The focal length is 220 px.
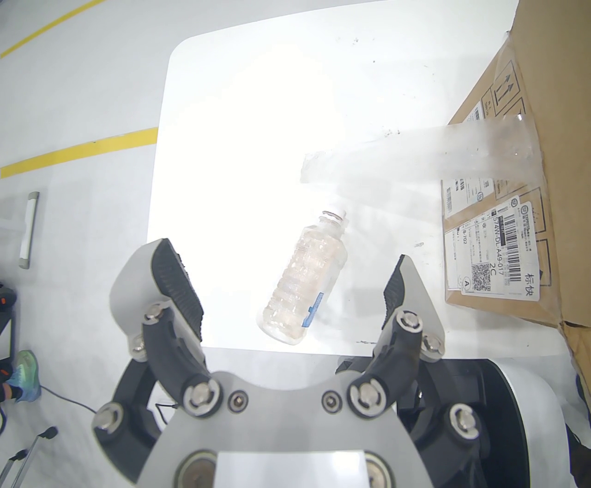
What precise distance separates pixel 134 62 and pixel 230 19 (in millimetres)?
648

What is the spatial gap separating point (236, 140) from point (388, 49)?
0.962 ft

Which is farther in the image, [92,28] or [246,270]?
[92,28]

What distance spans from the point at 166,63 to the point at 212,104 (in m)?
1.277

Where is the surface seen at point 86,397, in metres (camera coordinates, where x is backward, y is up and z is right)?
(-1.014, -0.760, -1.006)

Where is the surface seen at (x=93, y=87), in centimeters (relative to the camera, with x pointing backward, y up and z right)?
(-130.4, 101.9, -124.8)

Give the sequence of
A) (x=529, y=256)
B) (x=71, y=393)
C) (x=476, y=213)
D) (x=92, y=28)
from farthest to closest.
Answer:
(x=92, y=28)
(x=71, y=393)
(x=476, y=213)
(x=529, y=256)

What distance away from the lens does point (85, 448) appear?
0.980m

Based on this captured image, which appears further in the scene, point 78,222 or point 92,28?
point 92,28

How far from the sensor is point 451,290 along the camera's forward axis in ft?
0.893

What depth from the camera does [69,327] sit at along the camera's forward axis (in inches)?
42.75

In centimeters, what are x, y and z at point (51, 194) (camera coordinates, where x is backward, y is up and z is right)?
(-123.7, 31.0, -142.7)

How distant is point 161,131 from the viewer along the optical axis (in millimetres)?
405

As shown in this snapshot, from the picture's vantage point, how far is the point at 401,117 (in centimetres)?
32.6

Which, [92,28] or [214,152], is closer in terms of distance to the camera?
[214,152]

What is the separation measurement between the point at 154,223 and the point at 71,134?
1.570m

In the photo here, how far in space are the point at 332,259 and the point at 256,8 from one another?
1.643 metres

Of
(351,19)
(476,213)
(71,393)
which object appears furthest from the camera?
(71,393)

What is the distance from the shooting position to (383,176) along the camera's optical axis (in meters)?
0.320

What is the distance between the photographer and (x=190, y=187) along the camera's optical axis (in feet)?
1.236

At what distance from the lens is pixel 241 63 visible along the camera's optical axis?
0.394m

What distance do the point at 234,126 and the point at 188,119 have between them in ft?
0.314

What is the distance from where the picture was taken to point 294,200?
0.340m
